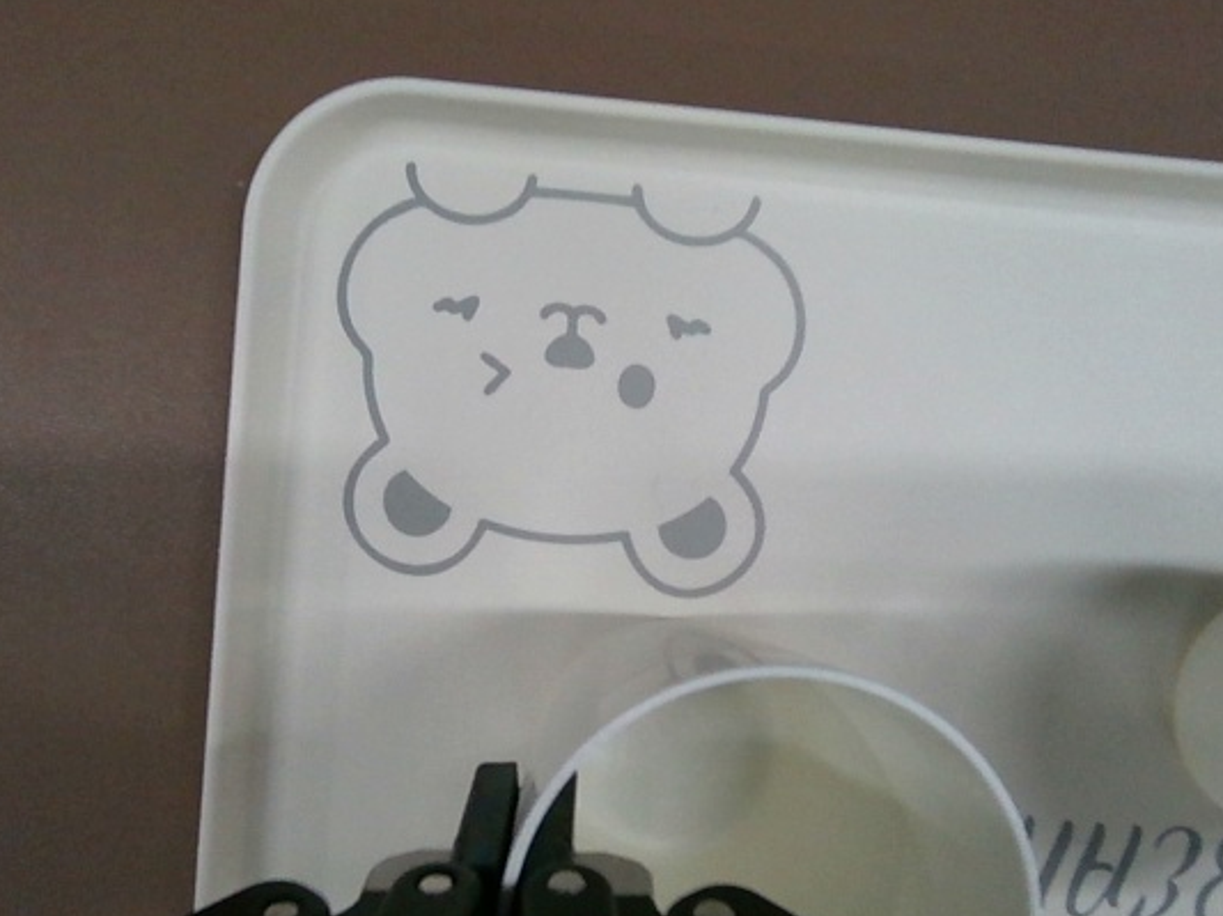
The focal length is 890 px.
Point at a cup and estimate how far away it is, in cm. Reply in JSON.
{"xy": [733, 761], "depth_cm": 20.2}
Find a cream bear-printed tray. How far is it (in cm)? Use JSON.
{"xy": [930, 412], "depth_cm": 20.1}
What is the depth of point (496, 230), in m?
0.197
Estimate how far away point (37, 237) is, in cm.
19.7
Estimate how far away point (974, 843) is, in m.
0.146
